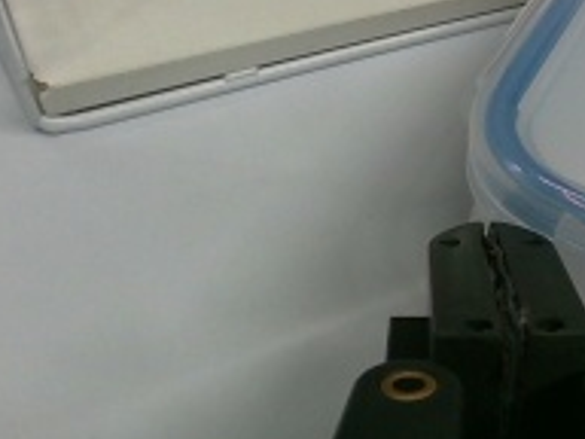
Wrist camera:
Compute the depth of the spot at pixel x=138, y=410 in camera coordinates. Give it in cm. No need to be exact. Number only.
15
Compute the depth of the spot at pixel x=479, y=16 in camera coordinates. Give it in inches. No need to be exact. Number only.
9
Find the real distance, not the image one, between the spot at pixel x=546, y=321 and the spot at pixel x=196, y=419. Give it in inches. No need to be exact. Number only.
4
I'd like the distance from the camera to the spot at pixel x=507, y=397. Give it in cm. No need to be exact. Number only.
8
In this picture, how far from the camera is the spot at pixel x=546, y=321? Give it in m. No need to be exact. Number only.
0.08
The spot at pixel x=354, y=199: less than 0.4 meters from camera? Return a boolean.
true
